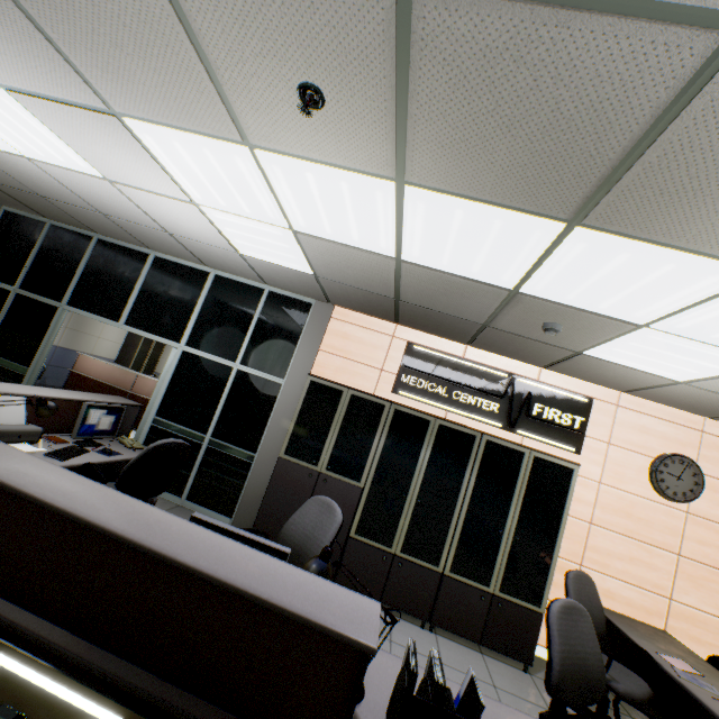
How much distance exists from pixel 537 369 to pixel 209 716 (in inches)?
185

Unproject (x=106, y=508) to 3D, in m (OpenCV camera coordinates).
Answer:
(-1.08, 0.63, 1.53)

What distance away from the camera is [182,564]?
132 centimetres

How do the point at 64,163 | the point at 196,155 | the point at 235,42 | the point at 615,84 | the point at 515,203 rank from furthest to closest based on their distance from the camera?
the point at 64,163 > the point at 196,155 > the point at 515,203 > the point at 235,42 > the point at 615,84

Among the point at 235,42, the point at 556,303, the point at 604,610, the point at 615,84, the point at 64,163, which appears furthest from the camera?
the point at 604,610

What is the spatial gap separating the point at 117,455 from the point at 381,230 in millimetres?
3309

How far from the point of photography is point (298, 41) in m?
1.49

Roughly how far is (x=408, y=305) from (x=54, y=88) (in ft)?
10.9

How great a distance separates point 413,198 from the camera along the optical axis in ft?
7.32

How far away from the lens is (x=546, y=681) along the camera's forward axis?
221cm

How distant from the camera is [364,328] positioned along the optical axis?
5.10 meters

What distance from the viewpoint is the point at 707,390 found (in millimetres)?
3635

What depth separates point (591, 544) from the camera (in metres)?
4.33

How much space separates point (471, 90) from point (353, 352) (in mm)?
3772

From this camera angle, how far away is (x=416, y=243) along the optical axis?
8.99ft

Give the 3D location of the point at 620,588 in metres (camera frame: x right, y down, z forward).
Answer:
(3.07, 2.68, 4.22)

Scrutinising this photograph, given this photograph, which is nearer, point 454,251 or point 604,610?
point 454,251

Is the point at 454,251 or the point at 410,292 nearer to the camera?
the point at 454,251

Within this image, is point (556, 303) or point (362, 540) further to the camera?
point (362, 540)

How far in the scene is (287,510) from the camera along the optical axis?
4203 mm

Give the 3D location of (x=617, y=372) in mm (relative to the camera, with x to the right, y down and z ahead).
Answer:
(2841, 142, 3961)

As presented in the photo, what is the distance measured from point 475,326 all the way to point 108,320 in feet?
17.6

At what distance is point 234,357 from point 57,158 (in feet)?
9.24
